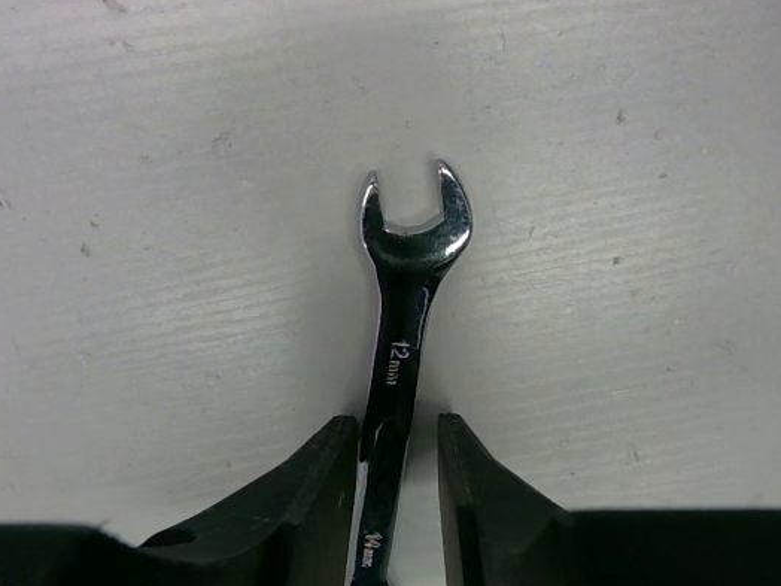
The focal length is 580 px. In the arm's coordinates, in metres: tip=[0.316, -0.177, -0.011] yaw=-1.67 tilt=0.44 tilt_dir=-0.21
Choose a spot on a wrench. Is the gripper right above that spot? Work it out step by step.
Wrench: at (412, 257)
Going straight down, the gripper lands at: (395, 425)
Error right in the picture ≈ 0.004 m
Error up in the picture ≈ 0.047 m
Picture right, in the arm's axes = (cos(yaw), sin(yaw)) = (cos(-1.67), sin(-1.67)) = (-0.099, -0.995)
Picture up, in the arm's axes = (-sin(yaw), cos(yaw)) = (0.995, -0.099)
Move = error right * picture right + error up * picture up = 0.004 * (-0.099, -0.995) + 0.047 * (0.995, -0.099) = (0.046, -0.009) m
New position = tip + move = (0.316, -0.177) + (0.046, -0.009) = (0.362, -0.186) m
Length of the move = sqrt(0.046^2 + (-0.009)^2) = 0.047 m
Lined up (within 0.02 m)? 0.047 >= 0.02, so no
